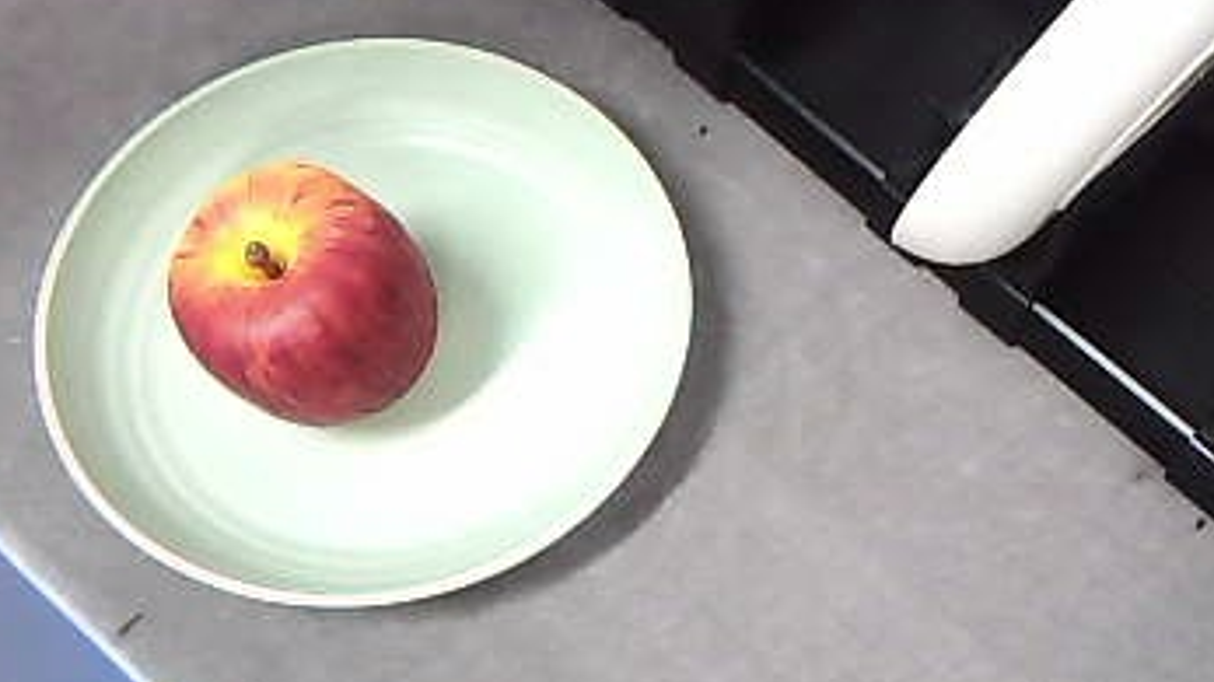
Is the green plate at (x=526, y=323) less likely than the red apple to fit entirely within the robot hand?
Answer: yes
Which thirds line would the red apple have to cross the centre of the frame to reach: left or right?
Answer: right
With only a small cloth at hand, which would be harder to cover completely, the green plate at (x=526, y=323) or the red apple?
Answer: the green plate
